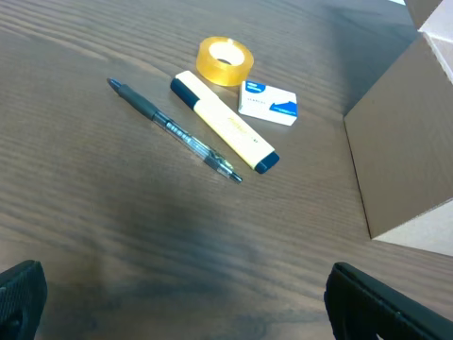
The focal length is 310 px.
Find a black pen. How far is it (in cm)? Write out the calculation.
Pixel: (144, 107)
Edge pixels: (107, 80), (241, 179)
Span in pixels = sqrt((241 - 107)^2 + (179 - 80)^2) = 167 px
Actual span: about 14.4 cm
Depth = focal length * actual span / span in pixels = 310 * 14.4 / 167 = 26.7 cm
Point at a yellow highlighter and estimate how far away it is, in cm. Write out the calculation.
Pixel: (232, 128)
Edge pixels: (177, 74), (271, 166)
Span in pixels = sqrt((271 - 177)^2 + (166 - 74)^2) = 132 px
Actual span: about 11.5 cm
Depth = focal length * actual span / span in pixels = 310 * 11.5 / 132 = 27.0 cm
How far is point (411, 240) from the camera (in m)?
0.234
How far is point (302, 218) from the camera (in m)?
0.237
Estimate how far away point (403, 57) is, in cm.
24.4
